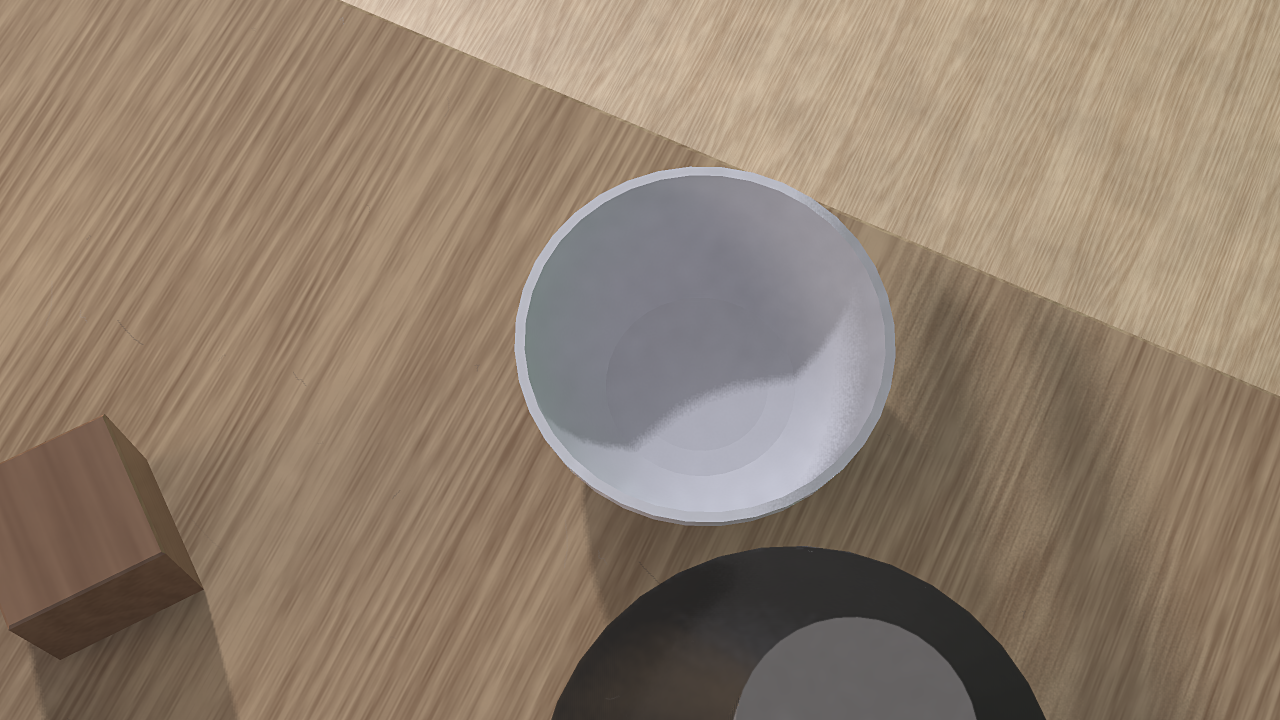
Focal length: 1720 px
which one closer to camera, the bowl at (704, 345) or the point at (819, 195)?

That's the bowl at (704, 345).

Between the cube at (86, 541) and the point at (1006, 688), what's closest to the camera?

The point at (1006, 688).

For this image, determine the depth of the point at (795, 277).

Around 54.9 cm.

